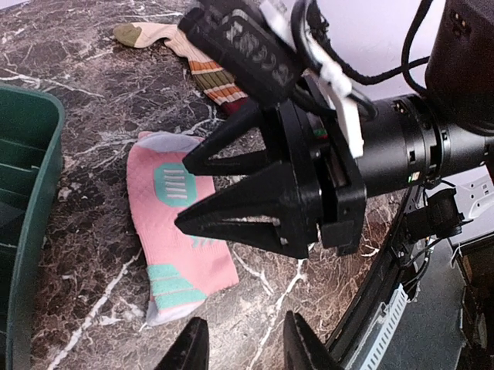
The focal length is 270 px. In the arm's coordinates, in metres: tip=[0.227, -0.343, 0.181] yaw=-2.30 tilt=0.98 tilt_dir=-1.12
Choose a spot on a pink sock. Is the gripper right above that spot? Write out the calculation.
Pink sock: at (189, 267)
Going straight down, the gripper lands at: (165, 314)
Offset right in the image ≈ 0.025 m
Offset up in the image ≈ 0.046 m
Image right, in the arm's axes = (cos(yaw), sin(yaw)) = (cos(-2.30), sin(-2.30)) = (-0.666, -0.746)
Image up, in the arm's axes = (-sin(yaw), cos(yaw)) = (0.746, -0.666)
Move = offset right * image right + offset up * image up = 0.025 * (-0.666, -0.746) + 0.046 * (0.746, -0.666) = (0.018, -0.049) m
New position = tip + move = (0.227, -0.343) + (0.018, -0.049) = (0.245, -0.392) m
Distance to move = sqrt(0.018^2 + (-0.049)^2) = 0.052 m
Lined up (within 0.02 m)? 0.052 >= 0.02, so no
